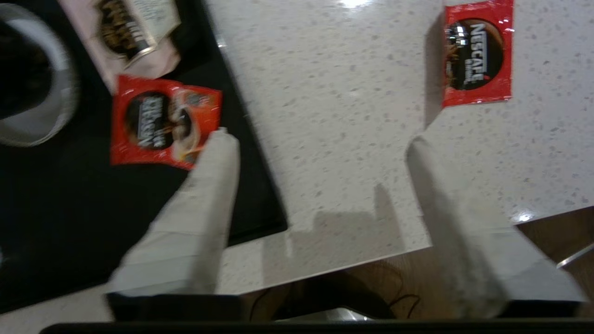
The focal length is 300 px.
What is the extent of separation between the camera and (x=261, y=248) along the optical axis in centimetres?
23.8

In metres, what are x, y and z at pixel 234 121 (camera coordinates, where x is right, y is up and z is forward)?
(-0.046, 0.034, 0.218)

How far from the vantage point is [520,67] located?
0.18m

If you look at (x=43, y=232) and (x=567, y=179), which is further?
(x=43, y=232)

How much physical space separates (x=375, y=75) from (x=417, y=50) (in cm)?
2.9

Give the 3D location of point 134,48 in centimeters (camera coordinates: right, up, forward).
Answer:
(-11.4, 8.3, 20.9)

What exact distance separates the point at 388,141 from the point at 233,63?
0.12m

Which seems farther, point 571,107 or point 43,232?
point 43,232

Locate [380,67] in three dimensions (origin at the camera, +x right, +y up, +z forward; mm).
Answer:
(53, 65, 194)

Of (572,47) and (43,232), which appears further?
(43,232)

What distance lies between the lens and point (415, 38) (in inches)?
7.40

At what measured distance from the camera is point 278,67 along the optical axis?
205 mm

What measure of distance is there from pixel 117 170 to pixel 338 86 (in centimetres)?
18.4

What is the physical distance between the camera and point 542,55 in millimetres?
180

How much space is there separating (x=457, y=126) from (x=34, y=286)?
37.4 cm

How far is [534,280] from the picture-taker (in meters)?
0.07

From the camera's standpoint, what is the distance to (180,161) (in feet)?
0.71

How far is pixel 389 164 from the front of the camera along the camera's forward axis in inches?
8.13

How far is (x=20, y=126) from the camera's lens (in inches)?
9.25

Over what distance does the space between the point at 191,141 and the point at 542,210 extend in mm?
244

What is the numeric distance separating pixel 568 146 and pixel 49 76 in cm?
35.6
